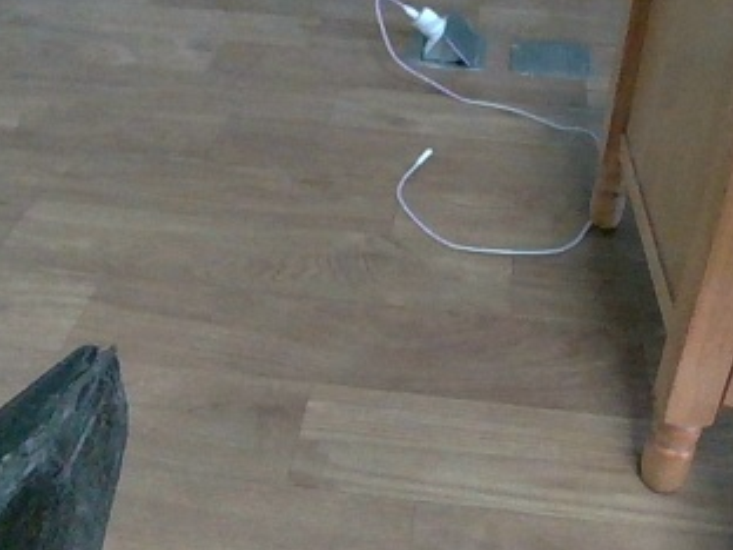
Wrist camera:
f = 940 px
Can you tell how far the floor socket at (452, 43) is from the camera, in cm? Estimated at 137 cm.
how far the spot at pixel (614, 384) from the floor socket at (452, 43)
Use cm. 69 cm or so.
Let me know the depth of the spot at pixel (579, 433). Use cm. Roughly 80 cm from the viewpoint.
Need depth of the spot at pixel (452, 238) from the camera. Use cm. Its depth is about 102 cm.
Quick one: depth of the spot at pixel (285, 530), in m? It's roughly 0.73 m from the lens.
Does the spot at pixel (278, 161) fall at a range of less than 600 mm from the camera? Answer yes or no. No
